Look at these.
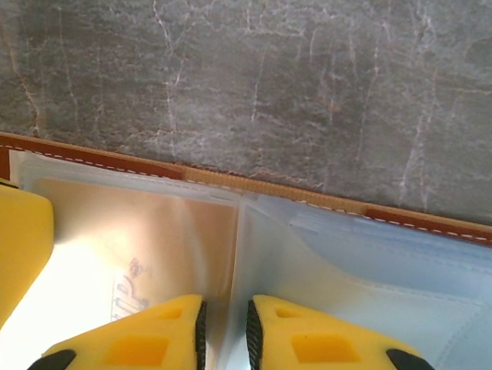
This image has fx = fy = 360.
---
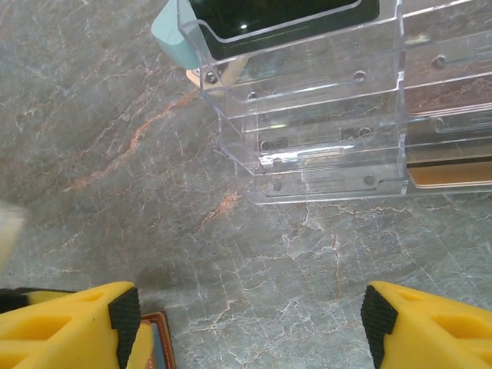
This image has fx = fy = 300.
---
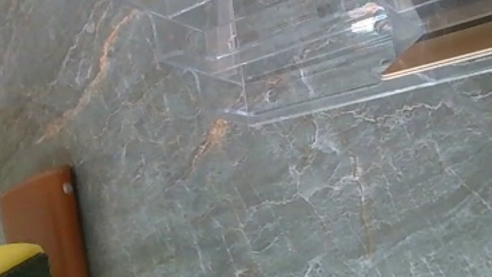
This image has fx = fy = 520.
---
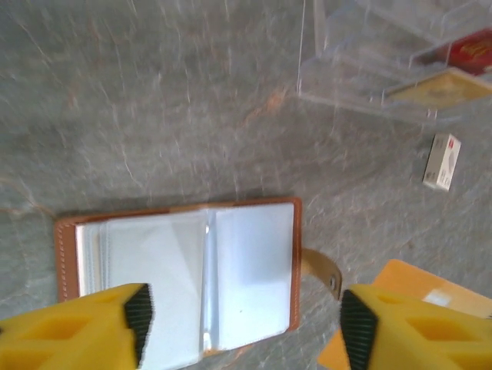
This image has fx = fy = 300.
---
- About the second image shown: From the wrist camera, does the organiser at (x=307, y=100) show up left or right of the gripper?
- Right.
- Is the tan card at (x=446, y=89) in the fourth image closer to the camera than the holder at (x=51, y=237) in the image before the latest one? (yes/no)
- Yes.
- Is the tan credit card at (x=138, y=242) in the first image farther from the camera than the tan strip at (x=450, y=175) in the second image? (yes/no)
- No.
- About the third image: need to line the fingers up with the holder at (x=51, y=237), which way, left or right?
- Left.
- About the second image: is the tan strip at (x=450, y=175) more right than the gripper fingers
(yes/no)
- Yes.
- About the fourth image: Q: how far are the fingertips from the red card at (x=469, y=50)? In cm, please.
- Roughly 26.6cm.
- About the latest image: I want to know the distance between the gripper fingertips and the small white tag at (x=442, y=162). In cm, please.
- Roughly 31.2cm.
